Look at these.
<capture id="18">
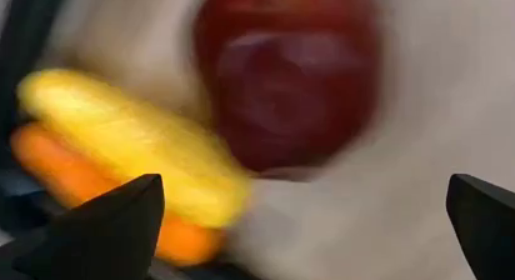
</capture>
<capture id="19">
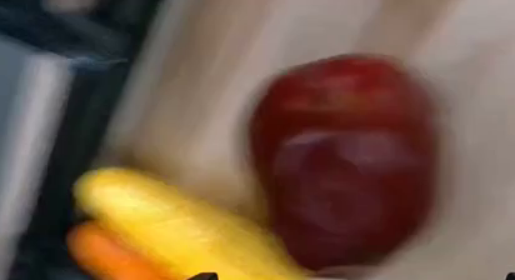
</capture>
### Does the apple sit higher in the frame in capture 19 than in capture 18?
no

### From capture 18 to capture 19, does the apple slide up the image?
no

